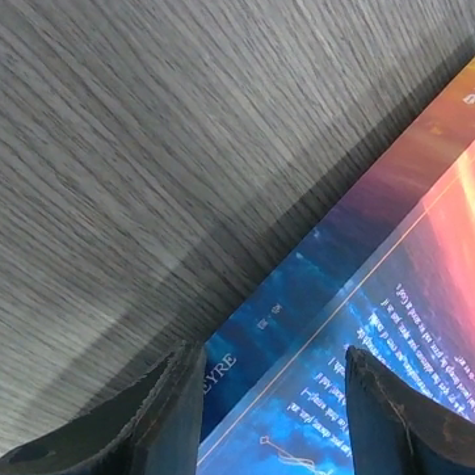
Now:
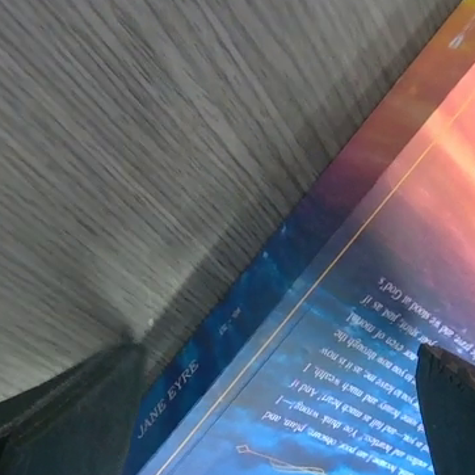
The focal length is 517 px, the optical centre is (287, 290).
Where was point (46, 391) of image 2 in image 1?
on the gripper
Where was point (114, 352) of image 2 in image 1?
on the gripper
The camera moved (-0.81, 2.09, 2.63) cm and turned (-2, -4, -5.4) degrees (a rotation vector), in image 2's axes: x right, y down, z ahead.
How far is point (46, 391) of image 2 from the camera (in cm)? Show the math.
Match in image 1: it moves with the camera, so can't triangulate
Estimated depth ~ 10.2 cm
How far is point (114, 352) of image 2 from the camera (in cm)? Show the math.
Match in image 1: it moves with the camera, so can't triangulate
Estimated depth ~ 13.4 cm
